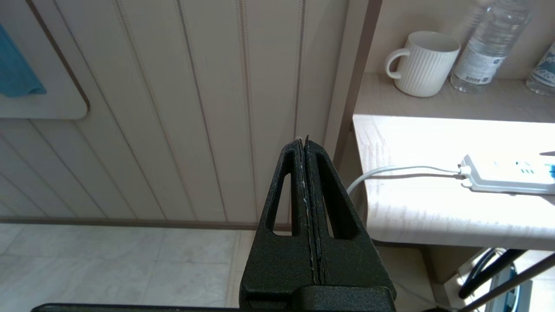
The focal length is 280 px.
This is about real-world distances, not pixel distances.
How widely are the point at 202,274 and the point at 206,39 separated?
0.878 meters

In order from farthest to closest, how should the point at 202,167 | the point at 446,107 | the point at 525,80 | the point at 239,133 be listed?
the point at 202,167
the point at 239,133
the point at 525,80
the point at 446,107

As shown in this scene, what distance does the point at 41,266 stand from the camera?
1171 millimetres

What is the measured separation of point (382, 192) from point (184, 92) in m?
0.580

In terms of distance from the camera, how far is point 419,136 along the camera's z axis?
1.691ft

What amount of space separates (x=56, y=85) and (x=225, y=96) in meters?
0.438

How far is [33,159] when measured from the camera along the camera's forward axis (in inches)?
38.91

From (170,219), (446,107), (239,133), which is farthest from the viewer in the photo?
(170,219)

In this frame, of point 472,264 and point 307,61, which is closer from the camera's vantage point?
point 307,61

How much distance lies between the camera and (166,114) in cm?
82.4

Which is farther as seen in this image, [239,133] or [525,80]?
[239,133]

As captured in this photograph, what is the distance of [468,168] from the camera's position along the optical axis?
0.436 metres

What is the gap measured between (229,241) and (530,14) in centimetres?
115.1

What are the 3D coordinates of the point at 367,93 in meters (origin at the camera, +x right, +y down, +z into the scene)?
(0.182, -0.141, 0.611)

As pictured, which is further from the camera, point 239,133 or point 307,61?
point 239,133

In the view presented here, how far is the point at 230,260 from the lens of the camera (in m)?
1.175

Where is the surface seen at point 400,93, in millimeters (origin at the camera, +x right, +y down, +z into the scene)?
(252, -142, 613)

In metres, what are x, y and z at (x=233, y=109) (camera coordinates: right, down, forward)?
(-0.134, -0.142, 0.808)

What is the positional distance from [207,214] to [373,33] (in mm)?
1007

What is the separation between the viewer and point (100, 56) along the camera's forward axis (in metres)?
0.696

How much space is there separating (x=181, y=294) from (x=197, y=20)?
3.104 ft

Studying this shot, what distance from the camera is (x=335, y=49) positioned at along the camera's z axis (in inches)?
26.16

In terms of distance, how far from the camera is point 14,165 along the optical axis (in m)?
1.012
